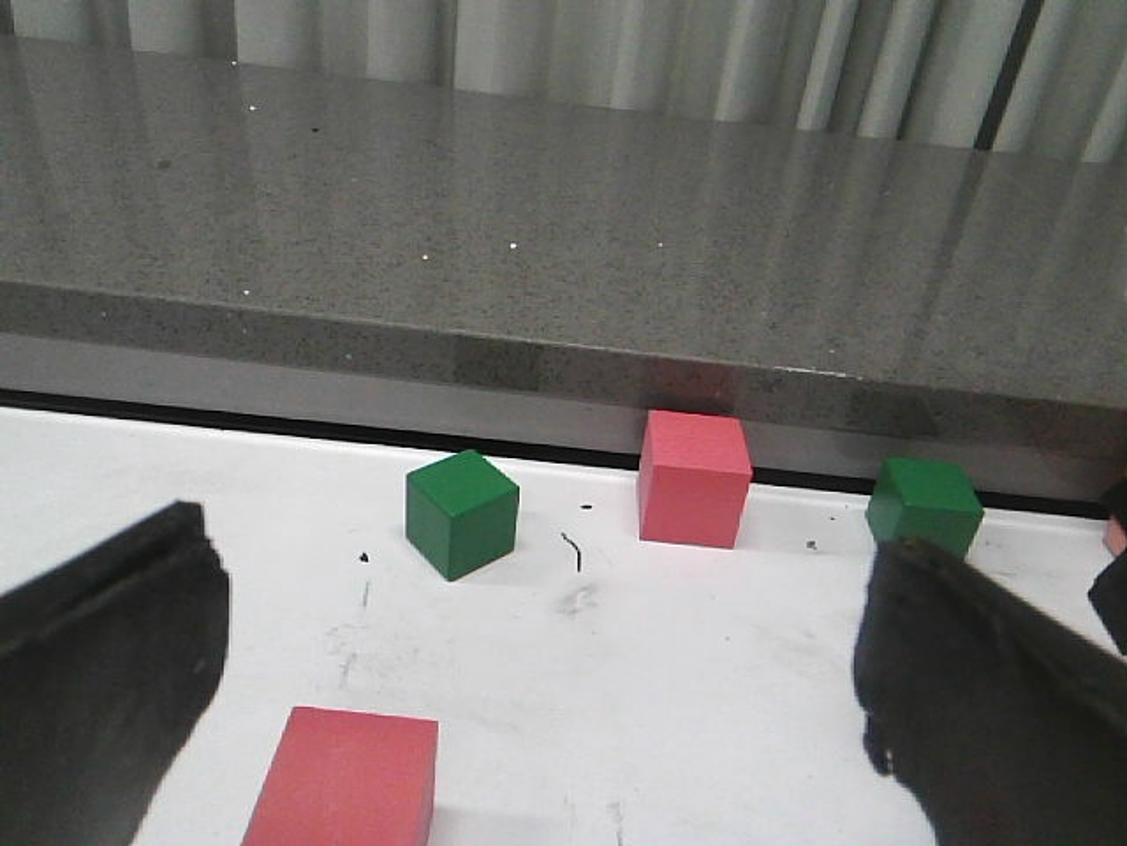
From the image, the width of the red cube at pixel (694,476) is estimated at 65 millimetres.
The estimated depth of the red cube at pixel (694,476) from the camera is 511 millimetres.
